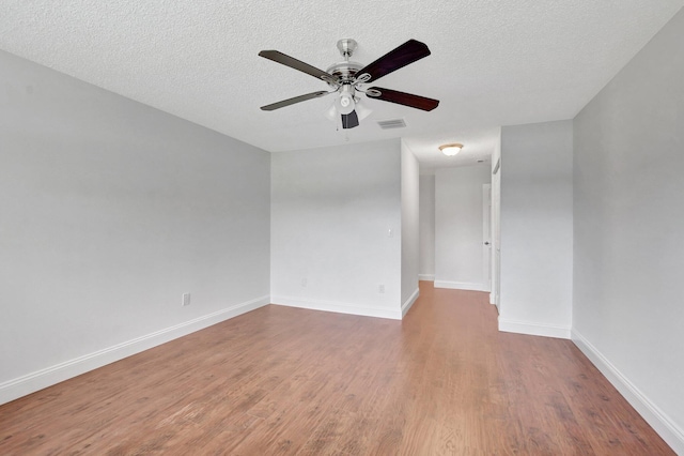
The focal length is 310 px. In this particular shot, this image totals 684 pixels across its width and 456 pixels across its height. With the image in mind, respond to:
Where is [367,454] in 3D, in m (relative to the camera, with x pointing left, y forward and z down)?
(-0.14, 1.73, 1.25)

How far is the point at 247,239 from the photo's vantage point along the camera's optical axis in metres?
4.54

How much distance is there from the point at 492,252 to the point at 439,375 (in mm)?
3213

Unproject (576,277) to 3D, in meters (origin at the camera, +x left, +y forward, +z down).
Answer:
(-2.49, 3.31, 0.53)

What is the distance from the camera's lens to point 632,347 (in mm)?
2242

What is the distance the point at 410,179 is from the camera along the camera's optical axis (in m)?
4.93

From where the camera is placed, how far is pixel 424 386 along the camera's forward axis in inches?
96.8

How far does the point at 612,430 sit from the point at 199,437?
2532 mm

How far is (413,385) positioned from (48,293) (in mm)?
2942

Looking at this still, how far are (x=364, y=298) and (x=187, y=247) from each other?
7.85ft

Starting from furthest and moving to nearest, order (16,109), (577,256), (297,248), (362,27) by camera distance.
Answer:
1. (297,248)
2. (577,256)
3. (16,109)
4. (362,27)

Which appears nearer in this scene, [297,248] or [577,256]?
[577,256]

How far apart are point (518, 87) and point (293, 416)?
3.13 metres

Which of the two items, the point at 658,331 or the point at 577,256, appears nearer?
the point at 658,331

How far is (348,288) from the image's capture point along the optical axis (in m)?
4.54

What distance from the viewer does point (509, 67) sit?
92.8 inches

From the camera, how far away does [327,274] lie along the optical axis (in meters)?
4.68

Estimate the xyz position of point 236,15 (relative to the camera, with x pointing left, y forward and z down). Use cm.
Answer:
(60, 178, -121)

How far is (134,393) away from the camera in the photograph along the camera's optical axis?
92.9 inches

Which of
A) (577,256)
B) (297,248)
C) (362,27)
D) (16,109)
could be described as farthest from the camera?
(297,248)

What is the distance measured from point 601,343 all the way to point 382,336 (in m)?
2.01

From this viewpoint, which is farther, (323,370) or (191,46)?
(323,370)

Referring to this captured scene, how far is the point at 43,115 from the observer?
2414mm
